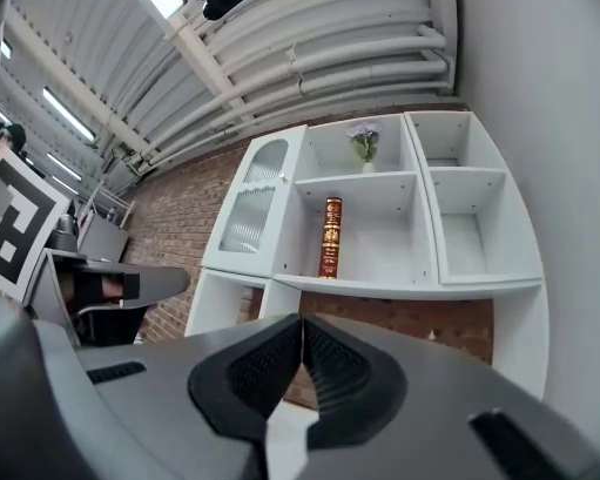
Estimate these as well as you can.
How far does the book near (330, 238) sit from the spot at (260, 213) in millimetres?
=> My estimate is 245 mm.
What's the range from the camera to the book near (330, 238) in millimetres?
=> The camera is 511 mm from the book near (330, 238).
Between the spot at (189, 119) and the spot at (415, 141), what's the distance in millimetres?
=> 1873 mm
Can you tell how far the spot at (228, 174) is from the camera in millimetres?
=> Close to 1376 mm.
